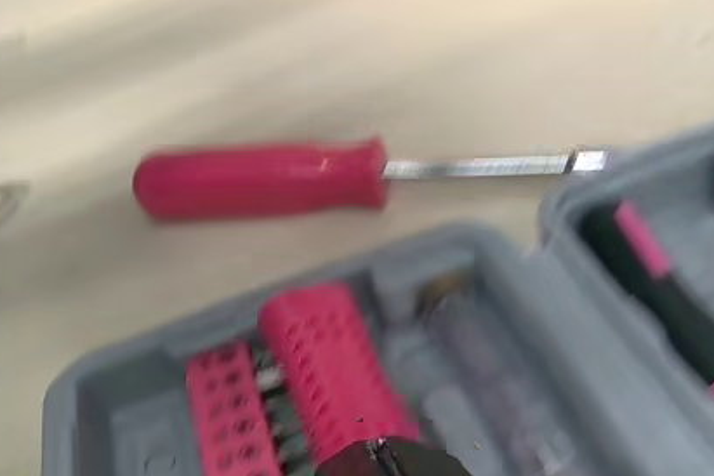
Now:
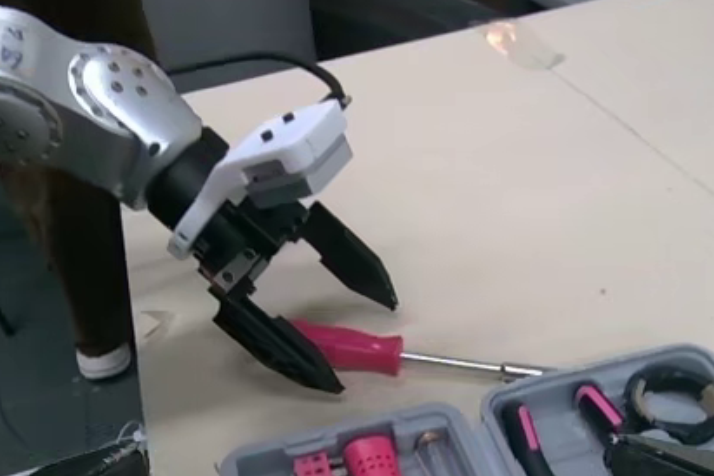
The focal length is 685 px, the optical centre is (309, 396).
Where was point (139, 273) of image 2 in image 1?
out of view
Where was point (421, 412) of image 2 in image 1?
[424, 244]
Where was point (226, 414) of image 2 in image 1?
[95, 313]
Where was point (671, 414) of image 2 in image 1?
out of view
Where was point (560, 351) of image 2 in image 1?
[666, 124]
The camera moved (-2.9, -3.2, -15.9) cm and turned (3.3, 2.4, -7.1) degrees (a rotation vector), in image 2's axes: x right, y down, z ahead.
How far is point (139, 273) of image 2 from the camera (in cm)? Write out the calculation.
Same point in image 1: out of view, so can't triangulate
Estimated depth ≈ 47.7 cm
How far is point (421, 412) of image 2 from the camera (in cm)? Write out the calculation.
Same point in image 1: (424, 244)
Lens distortion: small
With the camera's turn undone = (424, 244) rotated by (-3.3, -2.4, 7.1) degrees = (409, 299)
Parallax in y = 299 − 412 = -113 px
Pixels from centre = 299 − 396 = -97 px
Depth = (focal length × move down − pixels from centre × move ahead) / parallax = (685 × (-3.2) − (-97) × (-15.9)) / (-113) = (-2192 − 1542.3) / (-113) = -3734.3 / (-113) = 33.0 cm
